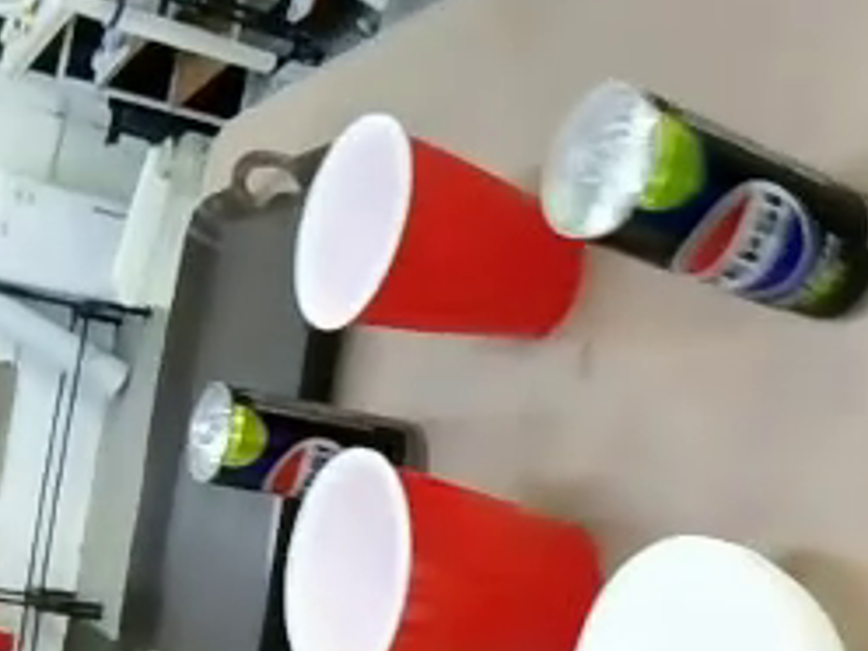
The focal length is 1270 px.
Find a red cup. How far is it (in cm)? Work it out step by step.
Location: (418, 239)
Opposite edges: (437, 330), (441, 151)
Span in the image = √((441 − 437)² + (330 − 151)²) = 179 px
Physical span ≈ 7.7 cm
Depth = focal length × physical span / span in the image = 1270 × 7.7 / 179 = 54.6 cm
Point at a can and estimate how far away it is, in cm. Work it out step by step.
Location: (649, 180)
Opposite edges: (692, 276), (740, 137)
Span in the image = √((740 − 692)² + (276 − 137)²) = 147 px
Physical span ≈ 4.6 cm
Depth = focal length × physical span / span in the image = 1270 × 4.6 / 147 = 39.7 cm
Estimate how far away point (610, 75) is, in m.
0.583
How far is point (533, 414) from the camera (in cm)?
59.1
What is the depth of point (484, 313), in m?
0.560
